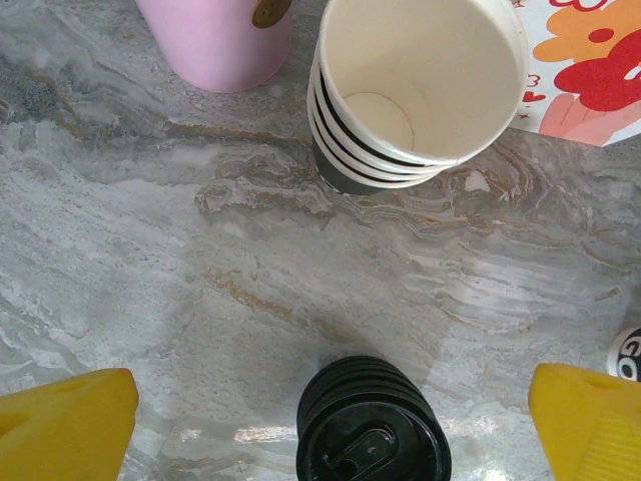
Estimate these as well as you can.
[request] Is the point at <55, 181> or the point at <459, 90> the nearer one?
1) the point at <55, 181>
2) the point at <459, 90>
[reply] 2
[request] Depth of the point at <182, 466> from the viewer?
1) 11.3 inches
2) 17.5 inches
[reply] 1
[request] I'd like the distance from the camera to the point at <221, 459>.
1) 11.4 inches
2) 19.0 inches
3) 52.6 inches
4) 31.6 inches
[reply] 1
